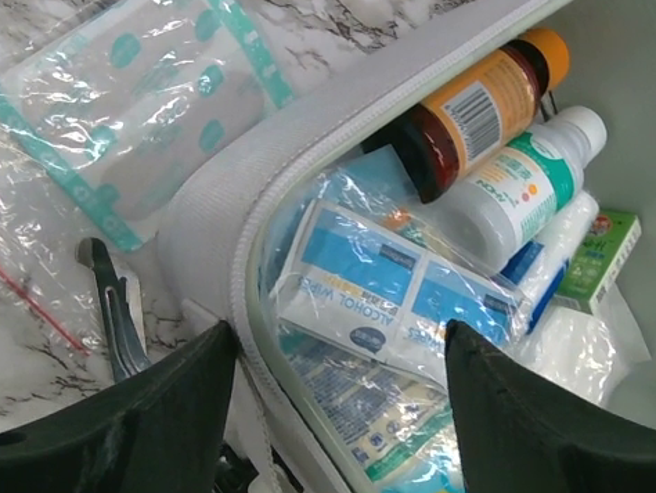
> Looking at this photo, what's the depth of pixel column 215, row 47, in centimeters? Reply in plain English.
From the lens, pixel column 215, row 47 is about 20.7 centimeters away.
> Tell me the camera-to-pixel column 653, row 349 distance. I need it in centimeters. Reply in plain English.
The z-distance from the camera to pixel column 653, row 349 is 31.4 centimeters.
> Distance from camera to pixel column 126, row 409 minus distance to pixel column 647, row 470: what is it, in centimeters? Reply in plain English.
The extra depth of pixel column 126, row 409 over pixel column 647, row 470 is 4.4 centimeters.
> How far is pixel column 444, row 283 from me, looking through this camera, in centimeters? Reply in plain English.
Measured from the camera, pixel column 444, row 283 is 21.9 centimeters away.
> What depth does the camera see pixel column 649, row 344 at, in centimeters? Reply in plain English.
From where the picture was taken, pixel column 649, row 344 is about 31.5 centimeters away.
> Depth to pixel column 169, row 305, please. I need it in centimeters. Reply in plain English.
In this image, the depth of pixel column 169, row 305 is roughly 20.6 centimeters.
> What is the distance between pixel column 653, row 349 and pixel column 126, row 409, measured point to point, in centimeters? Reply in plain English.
The vector from pixel column 653, row 349 to pixel column 126, row 409 has a length of 32.7 centimeters.
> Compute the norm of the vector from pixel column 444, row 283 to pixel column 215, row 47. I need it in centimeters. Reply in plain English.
Measured in 3D, the distance from pixel column 444, row 283 to pixel column 215, row 47 is 12.7 centimeters.
